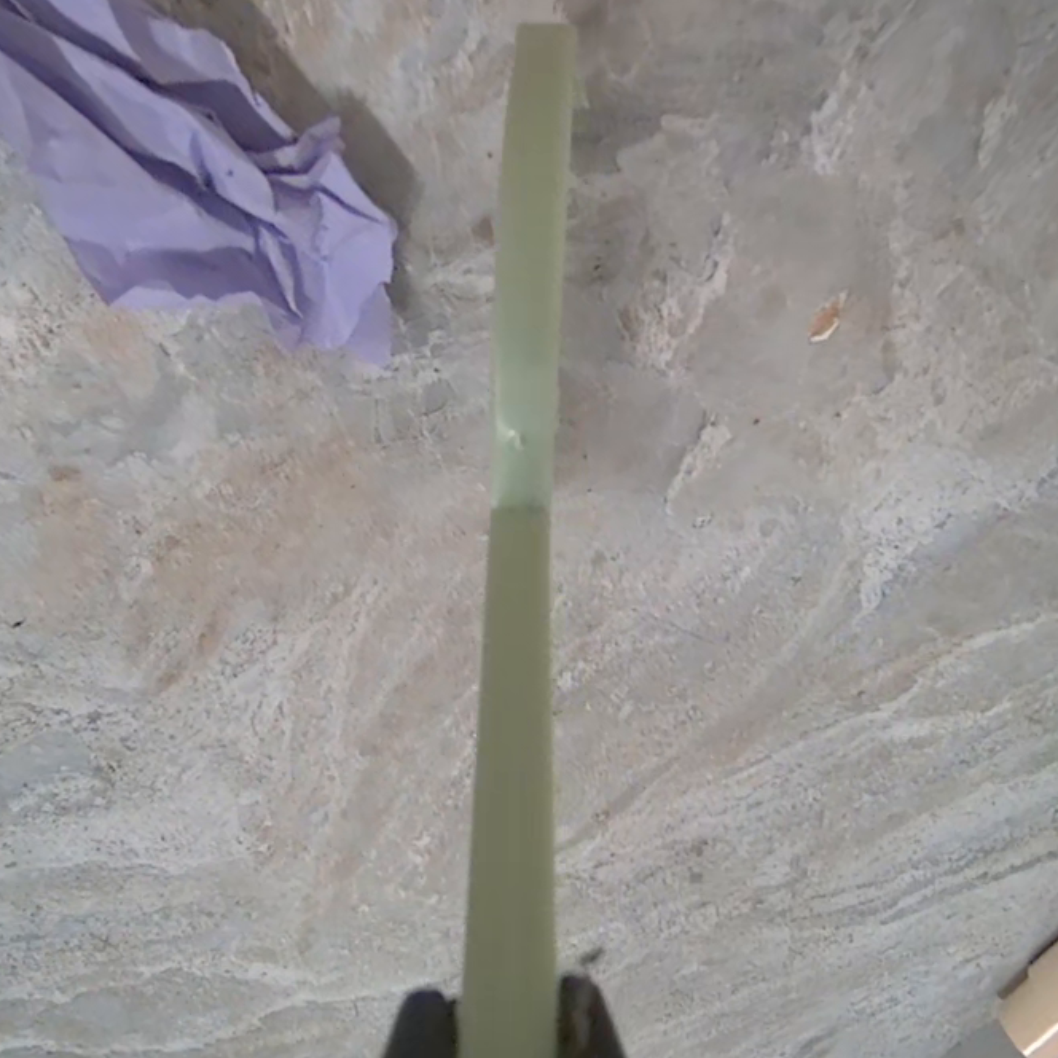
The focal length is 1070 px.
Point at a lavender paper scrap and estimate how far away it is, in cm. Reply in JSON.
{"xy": [158, 156], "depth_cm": 18.7}
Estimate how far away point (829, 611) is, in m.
0.297
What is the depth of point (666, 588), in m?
0.274
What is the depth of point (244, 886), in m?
0.281
